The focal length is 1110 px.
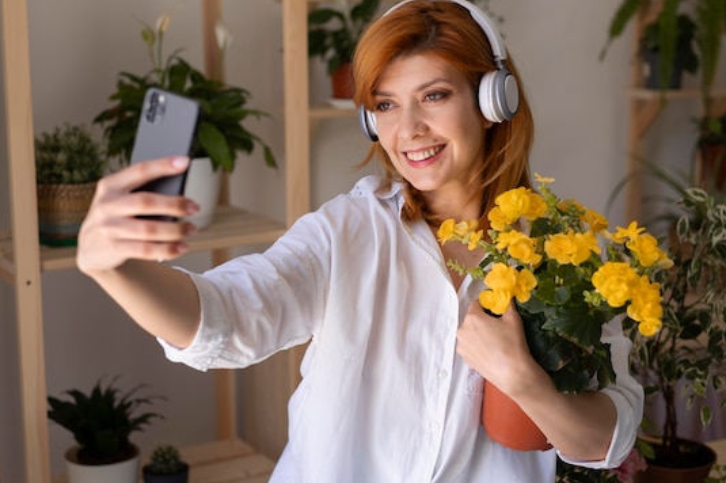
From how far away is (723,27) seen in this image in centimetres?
307

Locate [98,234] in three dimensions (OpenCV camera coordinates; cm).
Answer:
(-23, -1, 96)

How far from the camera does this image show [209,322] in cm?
120

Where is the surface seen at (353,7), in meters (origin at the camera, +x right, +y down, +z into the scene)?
(-0.02, -0.57, 2.70)

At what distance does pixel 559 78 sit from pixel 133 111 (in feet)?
4.92

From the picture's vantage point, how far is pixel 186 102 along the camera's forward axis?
968 mm

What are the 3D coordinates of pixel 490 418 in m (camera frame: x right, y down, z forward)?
(0.16, 0.22, 1.39)

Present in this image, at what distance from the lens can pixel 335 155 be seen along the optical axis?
2947 millimetres

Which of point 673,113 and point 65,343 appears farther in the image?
point 673,113

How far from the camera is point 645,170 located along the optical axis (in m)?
3.53

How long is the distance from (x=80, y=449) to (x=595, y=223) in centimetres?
135

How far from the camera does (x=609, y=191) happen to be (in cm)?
353

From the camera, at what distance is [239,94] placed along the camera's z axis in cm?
242

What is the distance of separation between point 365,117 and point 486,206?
0.71 ft

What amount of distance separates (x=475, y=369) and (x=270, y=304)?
0.90 ft

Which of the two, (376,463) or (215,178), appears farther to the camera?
(215,178)

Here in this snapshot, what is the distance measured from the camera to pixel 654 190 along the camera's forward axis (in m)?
3.64

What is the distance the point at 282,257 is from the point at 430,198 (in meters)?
0.28

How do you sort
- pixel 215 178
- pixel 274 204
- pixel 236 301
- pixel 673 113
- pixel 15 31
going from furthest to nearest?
1. pixel 673 113
2. pixel 274 204
3. pixel 215 178
4. pixel 15 31
5. pixel 236 301

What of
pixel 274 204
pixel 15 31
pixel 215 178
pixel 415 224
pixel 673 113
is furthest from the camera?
pixel 673 113

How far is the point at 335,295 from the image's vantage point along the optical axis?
56.7 inches

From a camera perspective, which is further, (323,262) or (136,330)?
(136,330)

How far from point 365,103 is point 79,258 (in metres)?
0.62
